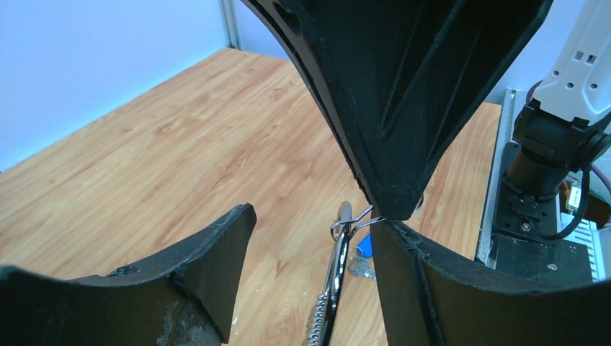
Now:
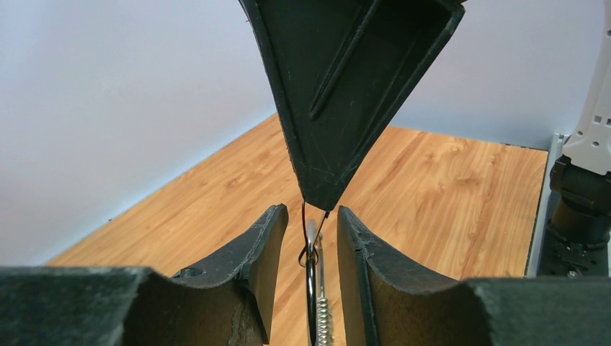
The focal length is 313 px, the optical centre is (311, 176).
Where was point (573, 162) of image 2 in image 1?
[541, 107]
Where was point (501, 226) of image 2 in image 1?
[458, 179]
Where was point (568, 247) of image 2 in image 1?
[522, 200]
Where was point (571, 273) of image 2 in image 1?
[525, 225]
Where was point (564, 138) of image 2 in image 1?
[517, 91]
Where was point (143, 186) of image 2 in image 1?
[45, 131]
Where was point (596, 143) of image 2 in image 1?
[570, 85]
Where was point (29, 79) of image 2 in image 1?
out of view
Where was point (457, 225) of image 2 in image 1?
hidden
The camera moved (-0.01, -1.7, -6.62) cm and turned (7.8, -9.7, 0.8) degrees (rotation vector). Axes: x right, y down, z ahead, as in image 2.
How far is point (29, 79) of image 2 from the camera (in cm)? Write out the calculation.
In image 1: out of view, so can't triangulate
Depth by eye ≈ 51.3 cm
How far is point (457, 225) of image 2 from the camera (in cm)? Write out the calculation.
In image 1: hidden, so can't triangulate
Depth by eye ≈ 50.3 cm
